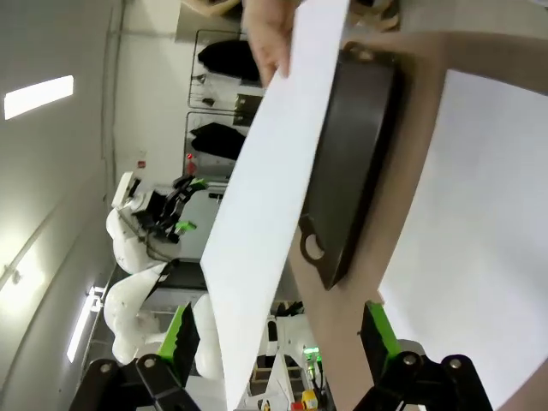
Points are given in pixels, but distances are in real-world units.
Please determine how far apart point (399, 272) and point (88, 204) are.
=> 381.5 centimetres
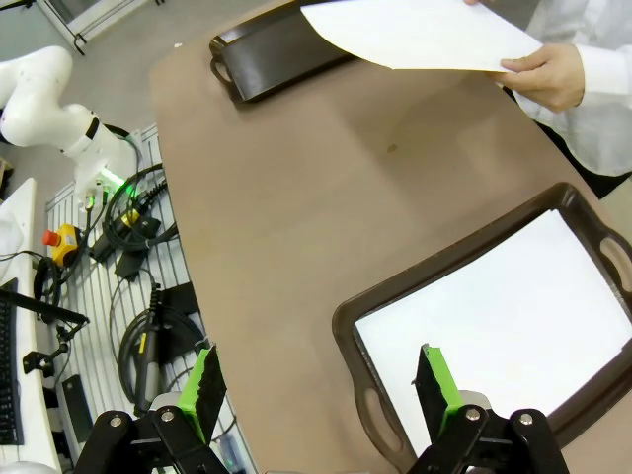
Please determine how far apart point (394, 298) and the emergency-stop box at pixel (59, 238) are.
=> 80.3 centimetres
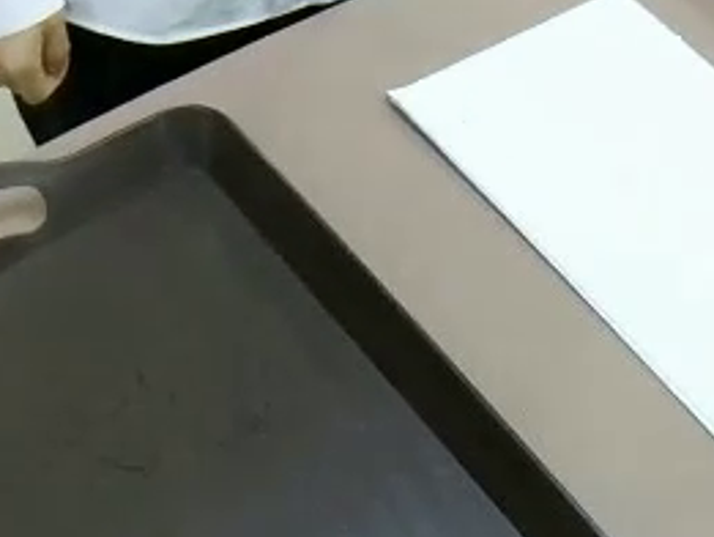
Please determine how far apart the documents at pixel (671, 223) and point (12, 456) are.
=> 37.4 centimetres
